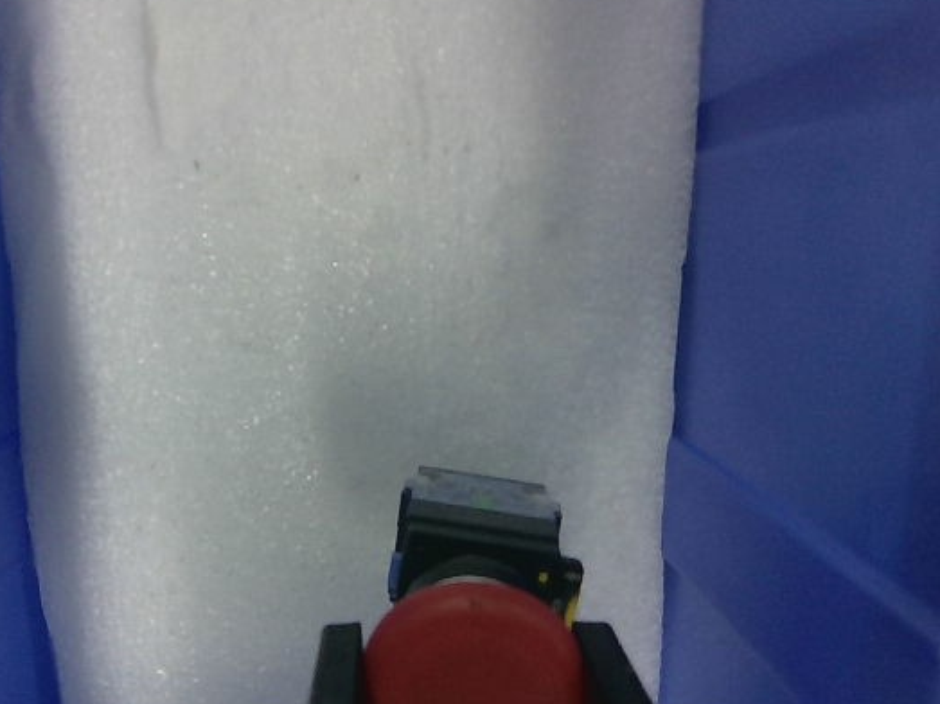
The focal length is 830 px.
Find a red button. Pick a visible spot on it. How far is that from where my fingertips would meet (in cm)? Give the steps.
Where the fingertips would meet: pixel (465, 677), depth ≈ 16.0 cm
Red button: pixel (473, 667), depth ≈ 13.4 cm
Ahead = object depth - fingertip depth = 13.4 - 16.0 = -2.6 cm
Right of the fingertips ≈ -0.1 cm
Down from the fingertips ≈ -1.1 cm
Total distance = √(ahead² + right² + down²) = √((-2.6)² + (-0.1)² + (-1.1)²) = 2.8 cm
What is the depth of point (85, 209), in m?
0.204
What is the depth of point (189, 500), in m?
0.215
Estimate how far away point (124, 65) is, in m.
0.199
